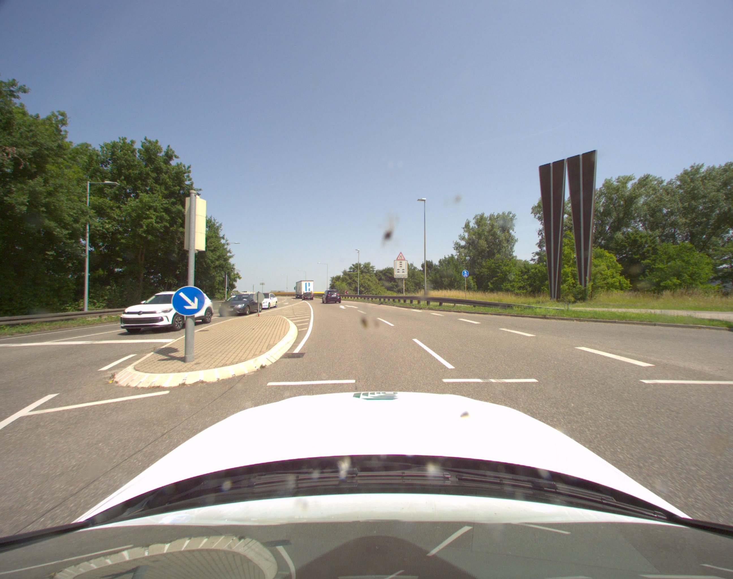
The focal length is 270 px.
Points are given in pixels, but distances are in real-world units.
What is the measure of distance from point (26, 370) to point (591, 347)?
1208 cm

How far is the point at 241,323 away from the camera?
12.2 metres

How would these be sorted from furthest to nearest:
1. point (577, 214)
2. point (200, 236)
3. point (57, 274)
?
point (200, 236), point (577, 214), point (57, 274)

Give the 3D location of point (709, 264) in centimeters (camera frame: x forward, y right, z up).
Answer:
(4075, 5025, 338)

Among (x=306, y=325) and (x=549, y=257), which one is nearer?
(x=306, y=325)

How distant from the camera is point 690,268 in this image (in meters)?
39.2

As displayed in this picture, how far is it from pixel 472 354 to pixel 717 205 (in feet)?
259

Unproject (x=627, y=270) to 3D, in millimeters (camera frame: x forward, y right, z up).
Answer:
(52312, 48832, 3336)

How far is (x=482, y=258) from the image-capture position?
7648cm

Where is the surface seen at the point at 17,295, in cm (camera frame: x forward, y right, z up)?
(1471, -1902, -43)

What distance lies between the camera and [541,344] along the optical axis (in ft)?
22.3

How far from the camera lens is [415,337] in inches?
322

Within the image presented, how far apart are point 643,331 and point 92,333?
1990cm

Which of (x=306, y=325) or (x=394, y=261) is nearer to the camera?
(x=306, y=325)

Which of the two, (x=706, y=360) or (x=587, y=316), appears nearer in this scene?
(x=706, y=360)

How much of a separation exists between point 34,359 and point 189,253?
73.8 ft

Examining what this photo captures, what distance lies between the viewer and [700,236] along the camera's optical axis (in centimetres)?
5675

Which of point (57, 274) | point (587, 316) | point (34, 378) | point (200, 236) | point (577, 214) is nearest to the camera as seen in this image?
point (34, 378)

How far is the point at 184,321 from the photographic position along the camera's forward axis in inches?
469

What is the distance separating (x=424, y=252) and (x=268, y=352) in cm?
1739

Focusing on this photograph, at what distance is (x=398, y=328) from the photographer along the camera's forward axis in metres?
10.0

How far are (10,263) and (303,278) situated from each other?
43514mm

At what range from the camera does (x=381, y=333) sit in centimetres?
912
